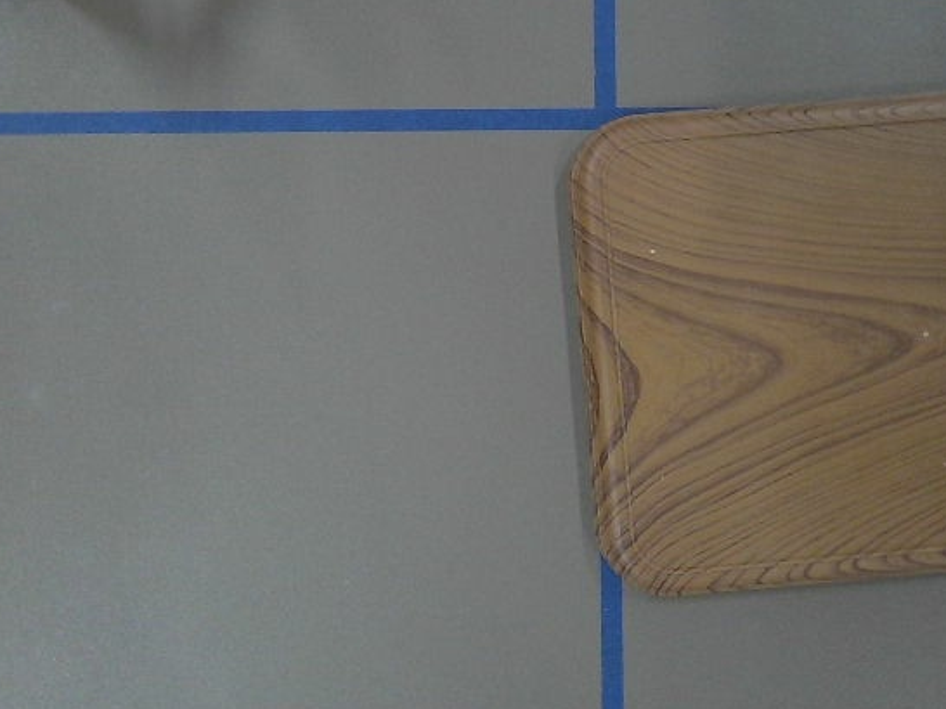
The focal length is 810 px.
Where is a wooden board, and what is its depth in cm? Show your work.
Location: (801, 274)
Opposite edges: (795, 108), (830, 580)
Apparent size = √((830 − 795)² + (580 − 108)²) = 473 px
Actual size ≈ 21.0 cm
Distance = focal length × actual size ÷ apparent size = 810 × 21.0 ÷ 473 = 36.0 cm
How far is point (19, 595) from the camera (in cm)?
36.3
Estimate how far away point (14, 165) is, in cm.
36.5
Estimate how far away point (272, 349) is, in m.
0.367
